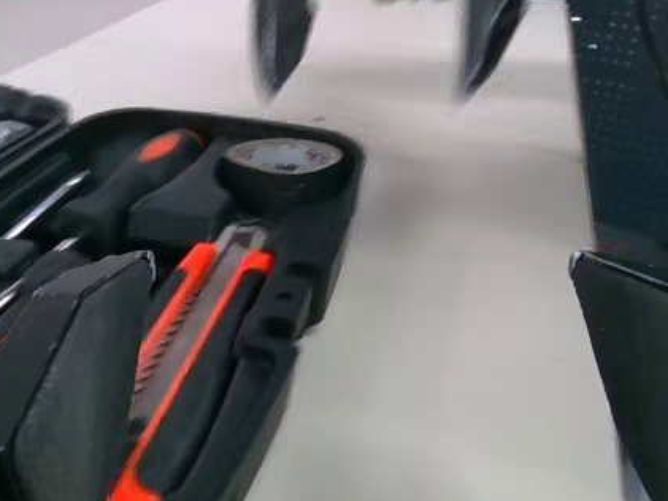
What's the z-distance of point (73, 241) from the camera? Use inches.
8.8 in

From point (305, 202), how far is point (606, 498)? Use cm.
14.4 cm

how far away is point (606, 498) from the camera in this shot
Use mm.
165 mm

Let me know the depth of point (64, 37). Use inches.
19.3 in

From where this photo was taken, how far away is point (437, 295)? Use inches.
9.2 in

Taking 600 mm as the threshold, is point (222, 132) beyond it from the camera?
No

